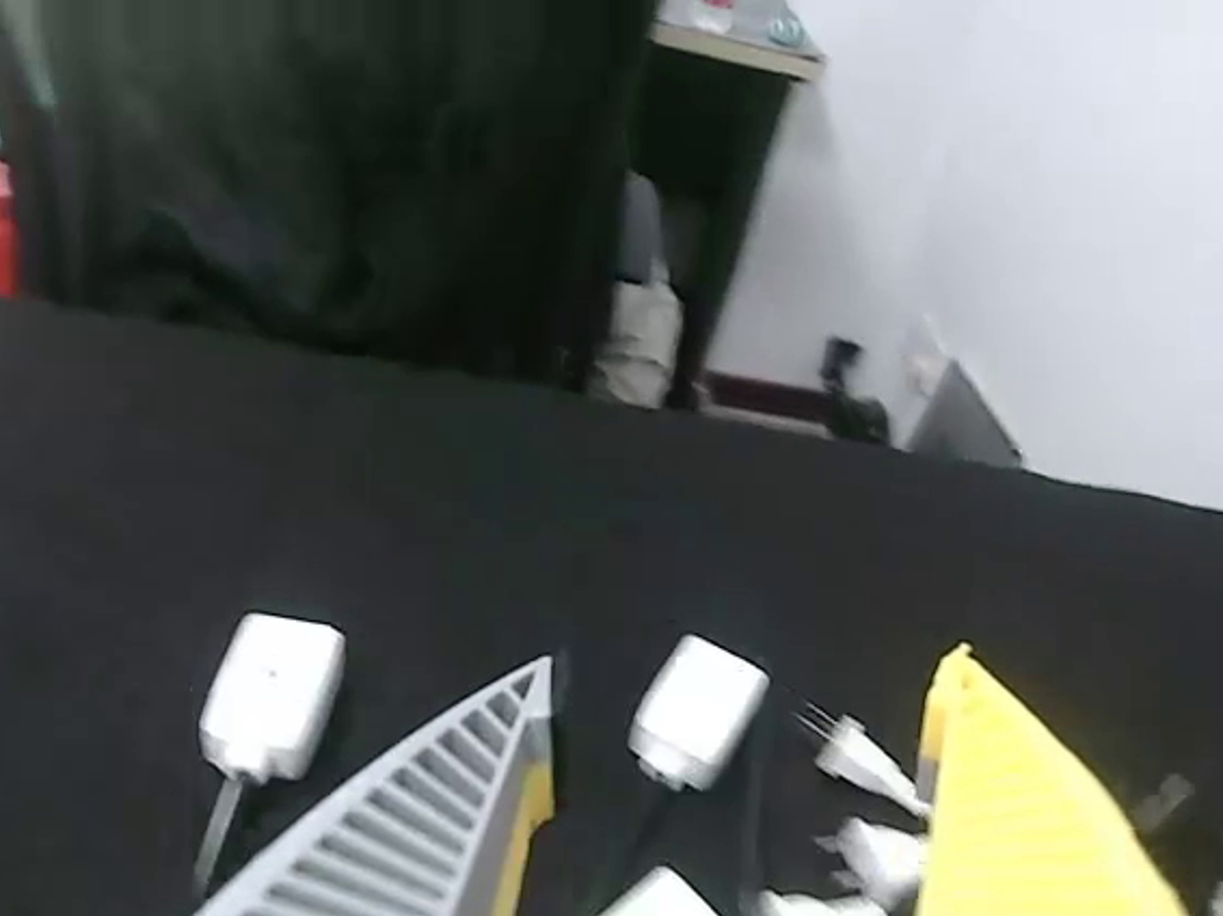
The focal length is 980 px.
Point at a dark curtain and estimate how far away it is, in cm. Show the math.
Location: (342, 152)
Endpoints: (18, 194), (621, 194)
Span in pixels = 621 − 18 = 603 px
True span ≈ 36.5 cm
Distance from the camera = focal length × true span / span in pixels = 980 × 36.5 / 603 = 59.3 cm
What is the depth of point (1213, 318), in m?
0.87
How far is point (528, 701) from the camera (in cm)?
11.3
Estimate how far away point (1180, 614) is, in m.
0.47
